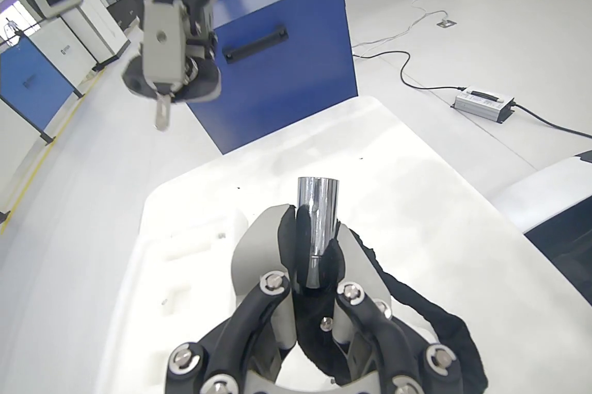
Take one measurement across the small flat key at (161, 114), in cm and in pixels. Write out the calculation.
True size ≈ 2.1 cm
Edges: (160, 131), (164, 95)
Apparent size = √((164 − 160)² + (131 − 95)²) = 36 px
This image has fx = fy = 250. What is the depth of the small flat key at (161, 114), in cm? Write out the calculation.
Distance from the camera = focal length × true size / apparent size = 250 × 2.1 / 36 = 14.6 cm
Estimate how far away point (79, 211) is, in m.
1.867
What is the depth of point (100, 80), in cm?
422.8
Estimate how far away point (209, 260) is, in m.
0.381
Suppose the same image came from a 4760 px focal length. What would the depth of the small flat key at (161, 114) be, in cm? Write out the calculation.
Distance from the camera = focal length × true size / apparent size = 4760 × 2.1 / 36 = 277.7 cm
